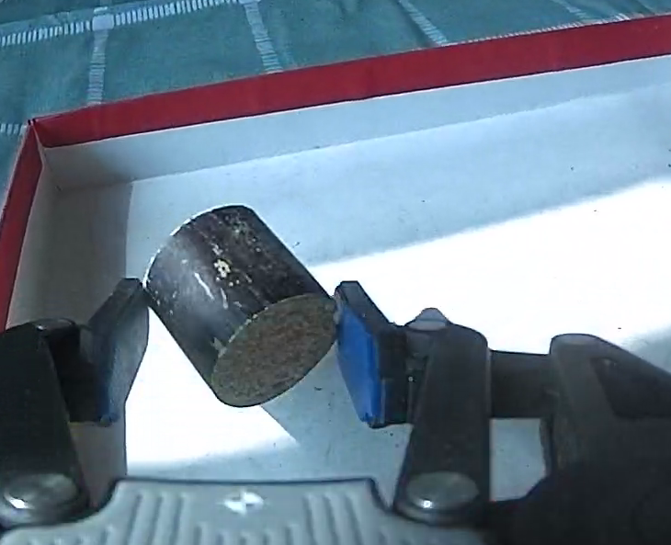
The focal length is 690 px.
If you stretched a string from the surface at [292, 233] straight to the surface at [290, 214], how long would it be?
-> 1.0 centimetres
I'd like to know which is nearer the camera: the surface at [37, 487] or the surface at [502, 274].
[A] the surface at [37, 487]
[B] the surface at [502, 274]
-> A
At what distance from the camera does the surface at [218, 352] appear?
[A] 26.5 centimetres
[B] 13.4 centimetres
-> B
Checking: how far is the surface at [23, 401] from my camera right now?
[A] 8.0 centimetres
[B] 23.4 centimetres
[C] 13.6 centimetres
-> A
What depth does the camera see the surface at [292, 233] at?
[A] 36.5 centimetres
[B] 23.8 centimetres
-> B
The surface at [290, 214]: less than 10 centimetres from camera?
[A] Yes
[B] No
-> B
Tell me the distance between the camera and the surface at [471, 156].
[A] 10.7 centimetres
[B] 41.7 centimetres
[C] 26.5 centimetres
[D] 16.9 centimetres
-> C
